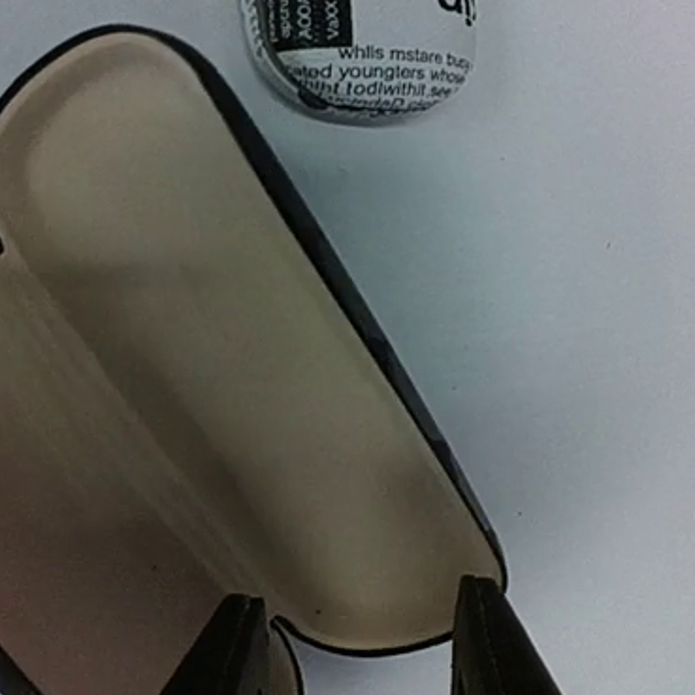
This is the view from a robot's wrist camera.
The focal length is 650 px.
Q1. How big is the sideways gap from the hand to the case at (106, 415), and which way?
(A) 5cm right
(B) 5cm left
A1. B

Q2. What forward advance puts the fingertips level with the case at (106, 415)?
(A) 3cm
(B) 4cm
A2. B

